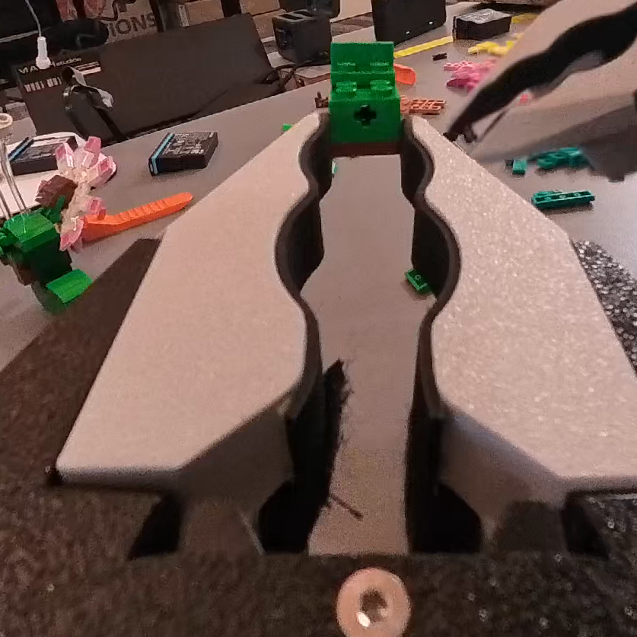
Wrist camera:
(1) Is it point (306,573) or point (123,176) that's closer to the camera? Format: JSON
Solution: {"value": "point (306,573)"}
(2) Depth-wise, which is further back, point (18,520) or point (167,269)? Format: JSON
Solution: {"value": "point (167,269)"}
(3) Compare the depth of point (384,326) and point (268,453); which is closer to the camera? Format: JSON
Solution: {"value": "point (268,453)"}
